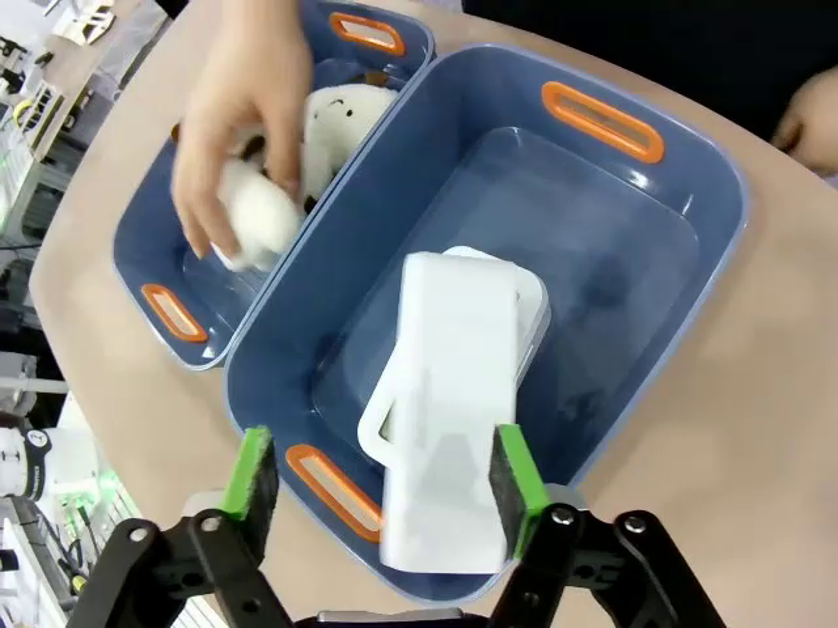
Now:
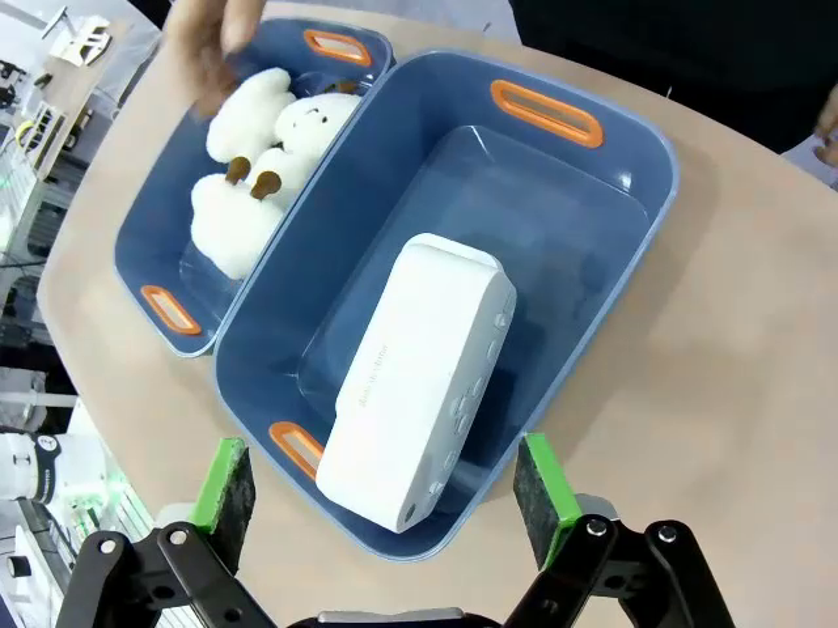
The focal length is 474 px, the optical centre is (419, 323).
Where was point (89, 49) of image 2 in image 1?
[92, 28]
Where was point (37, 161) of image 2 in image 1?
[34, 141]
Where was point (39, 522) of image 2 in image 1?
[29, 513]
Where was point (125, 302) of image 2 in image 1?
[122, 297]
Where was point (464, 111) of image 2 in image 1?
[507, 112]
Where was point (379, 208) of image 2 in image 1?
[409, 212]
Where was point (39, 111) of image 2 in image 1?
[39, 90]
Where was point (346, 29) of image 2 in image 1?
[380, 15]
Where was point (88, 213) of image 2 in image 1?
[86, 199]
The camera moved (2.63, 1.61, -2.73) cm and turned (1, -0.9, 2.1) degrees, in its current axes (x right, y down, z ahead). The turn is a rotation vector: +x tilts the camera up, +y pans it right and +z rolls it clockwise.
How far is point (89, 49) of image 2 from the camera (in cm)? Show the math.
Same point in image 1: (92, 28)
Lens distortion: too large to triangulate
Depth ≈ 132.5 cm
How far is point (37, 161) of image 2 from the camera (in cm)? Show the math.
Same point in image 1: (34, 141)
Lens distortion: too large to triangulate
Depth ≈ 122.4 cm
